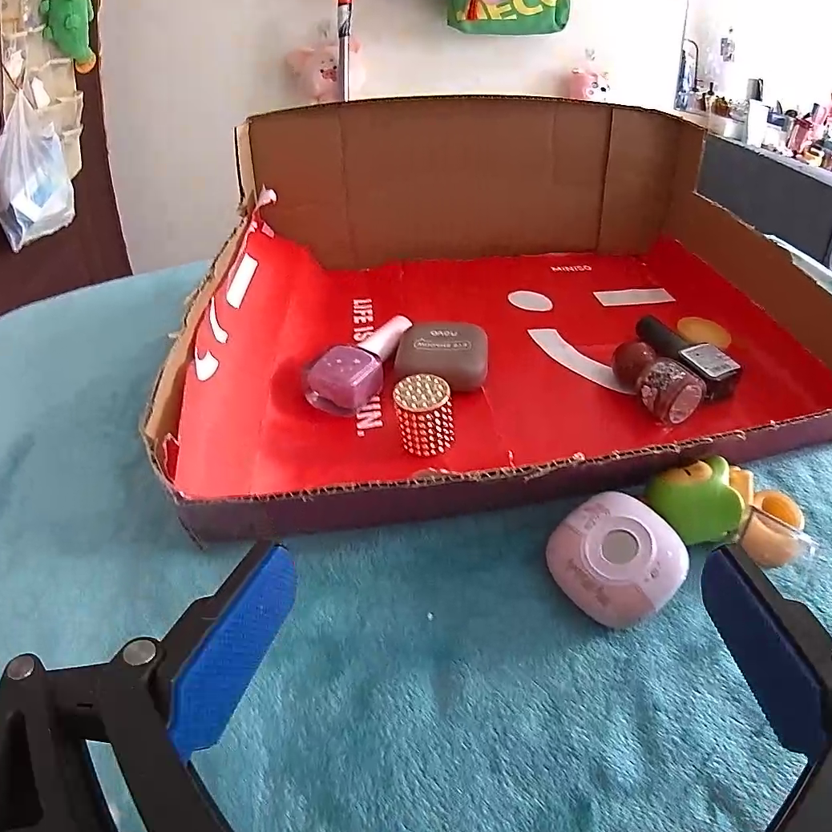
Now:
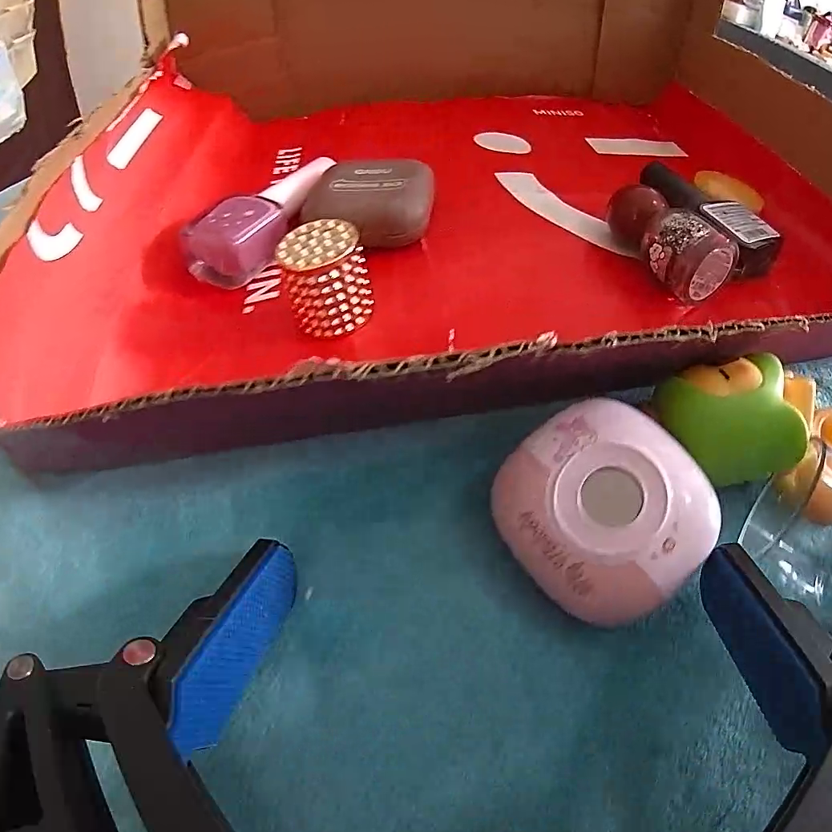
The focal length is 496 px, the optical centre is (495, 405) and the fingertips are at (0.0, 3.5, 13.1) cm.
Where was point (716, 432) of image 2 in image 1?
[682, 508]
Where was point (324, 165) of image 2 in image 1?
[402, 324]
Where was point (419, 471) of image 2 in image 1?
[498, 539]
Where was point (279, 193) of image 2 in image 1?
[374, 345]
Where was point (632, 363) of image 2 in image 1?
[629, 469]
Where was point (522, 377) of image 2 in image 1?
[563, 480]
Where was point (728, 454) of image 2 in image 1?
[690, 521]
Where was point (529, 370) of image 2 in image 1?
[568, 475]
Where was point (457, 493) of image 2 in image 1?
[523, 551]
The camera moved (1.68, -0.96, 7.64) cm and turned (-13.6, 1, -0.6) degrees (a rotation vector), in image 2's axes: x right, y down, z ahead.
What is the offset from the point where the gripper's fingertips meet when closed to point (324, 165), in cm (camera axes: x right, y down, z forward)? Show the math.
Same point in image 1: (402, 324)
Lens distortion: too large to triangulate
Depth by eye ≈ 18.9 cm
Right of the camera ≈ -7.5 cm
Down from the camera ≈ -10.5 cm
Offset = (right, down, depth) − fingertips = (-7.5, -10.5, 18.9) − (0.0, 3.5, 13.1) = (-7.5, -14.0, 5.8) cm
Is that point where the fingertips would close? no
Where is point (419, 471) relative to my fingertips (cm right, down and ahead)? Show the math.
Same point in image 1: (498, 539)
Lens distortion: small
With the camera's turn undone = (498, 539) rotated by (13.6, -1, 0.6) degrees = (489, 418)
Disparity in x = 489 − 419 = 70 px
Pixels from centre = 489 − 495 = -6 px
Depth = (focal length × move right − pixels from centre × move ahead) / disparity = (496 × 1.68 − (-6) × 7.64) / 70 = (833.28 − (-45.84)) / 70 = 879.12 / 70 = 12.6 cm
Right of the camera = (x − centre x) × depth / focal length = (419 − 495) × 12.6 / 496 = -1.9 cm
Down from the camera = (y − centre y) × depth / focal length = (471 − 405) × 12.6 / 496 = 1.7 cm
Offset = (right, down, depth) − fingertips = (-1.9, 1.7, 12.6) − (0.0, 3.5, 13.1) = (-1.9, -1.8, -0.5) cm
Is that point where the fingertips would close? no
